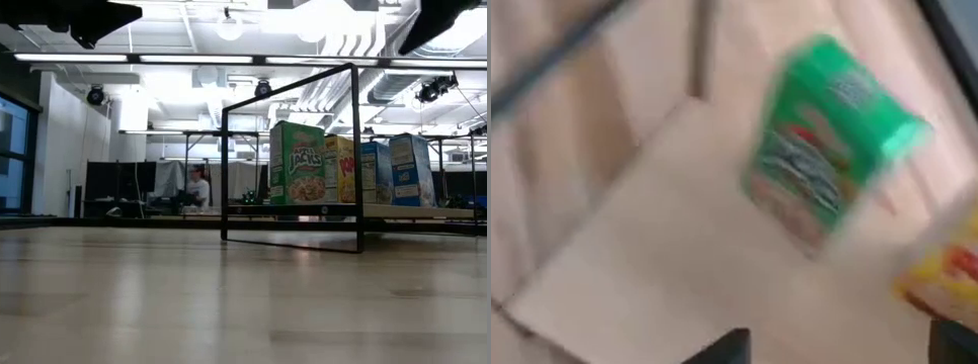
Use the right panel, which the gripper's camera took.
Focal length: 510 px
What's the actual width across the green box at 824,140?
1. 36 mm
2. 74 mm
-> 2
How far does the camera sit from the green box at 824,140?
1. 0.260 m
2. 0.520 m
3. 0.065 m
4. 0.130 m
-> 1
